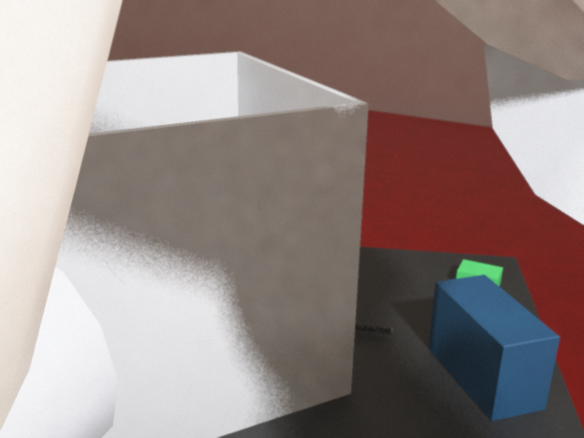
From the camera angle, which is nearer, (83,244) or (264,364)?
(83,244)

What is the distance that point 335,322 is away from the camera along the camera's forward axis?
47.3cm

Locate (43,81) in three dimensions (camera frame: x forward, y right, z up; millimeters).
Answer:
(139, -51, 28)

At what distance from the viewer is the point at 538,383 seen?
47.9cm

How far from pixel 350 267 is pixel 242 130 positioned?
0.132 metres

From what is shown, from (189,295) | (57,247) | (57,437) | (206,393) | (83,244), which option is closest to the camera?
(57,247)

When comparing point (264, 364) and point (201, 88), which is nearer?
point (264, 364)

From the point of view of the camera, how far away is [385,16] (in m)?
3.942

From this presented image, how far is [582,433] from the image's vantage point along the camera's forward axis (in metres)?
0.470

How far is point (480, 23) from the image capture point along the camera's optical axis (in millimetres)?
182

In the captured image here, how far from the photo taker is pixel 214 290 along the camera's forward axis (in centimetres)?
41.7

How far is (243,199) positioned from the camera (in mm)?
402

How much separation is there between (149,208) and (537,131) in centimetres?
23.4

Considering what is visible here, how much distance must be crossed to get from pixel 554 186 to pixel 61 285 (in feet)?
0.571

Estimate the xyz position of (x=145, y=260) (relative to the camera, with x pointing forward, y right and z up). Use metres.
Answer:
(0.387, -0.084, -0.024)

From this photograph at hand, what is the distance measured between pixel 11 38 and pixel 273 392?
0.379 m

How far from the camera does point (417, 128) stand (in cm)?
383.1
